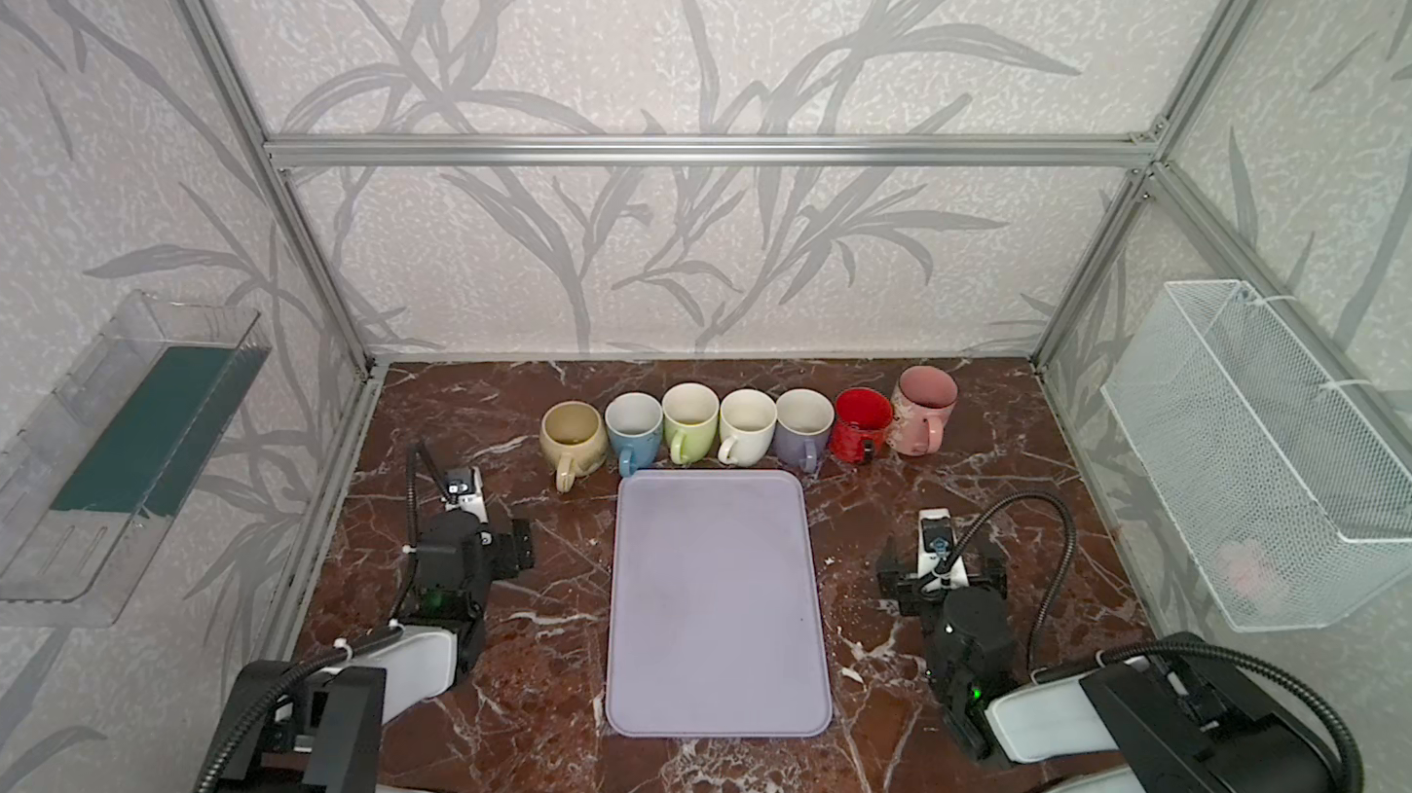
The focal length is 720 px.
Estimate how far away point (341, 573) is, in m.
0.984
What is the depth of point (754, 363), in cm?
124.8
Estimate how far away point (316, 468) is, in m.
1.149
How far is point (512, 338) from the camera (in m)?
1.253
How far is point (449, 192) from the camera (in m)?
1.037
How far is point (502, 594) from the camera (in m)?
0.966
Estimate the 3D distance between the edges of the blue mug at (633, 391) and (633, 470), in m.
0.121
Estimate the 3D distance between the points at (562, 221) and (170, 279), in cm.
50.2
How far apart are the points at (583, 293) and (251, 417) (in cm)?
51.8
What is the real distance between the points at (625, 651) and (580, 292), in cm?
58.2
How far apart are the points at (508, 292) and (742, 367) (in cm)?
41.1
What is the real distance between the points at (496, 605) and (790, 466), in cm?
47.0
